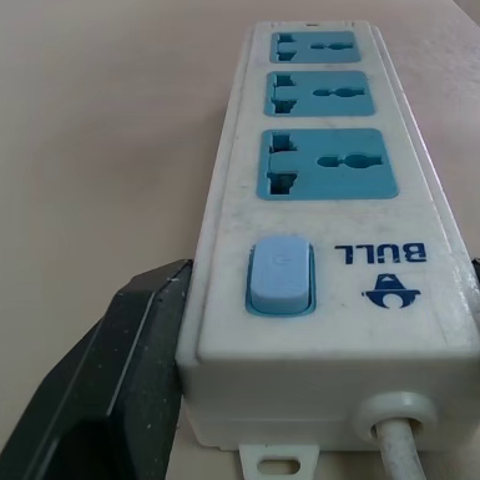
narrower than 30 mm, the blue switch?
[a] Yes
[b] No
[a]
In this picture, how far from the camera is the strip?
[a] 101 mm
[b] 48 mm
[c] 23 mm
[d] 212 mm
[a]
